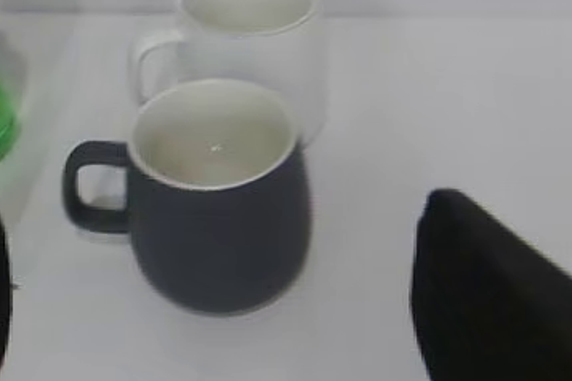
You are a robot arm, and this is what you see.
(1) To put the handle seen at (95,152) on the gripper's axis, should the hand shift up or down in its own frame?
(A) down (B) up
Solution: (A) down
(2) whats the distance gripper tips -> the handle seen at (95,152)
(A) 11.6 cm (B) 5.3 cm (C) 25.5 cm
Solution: (C) 25.5 cm
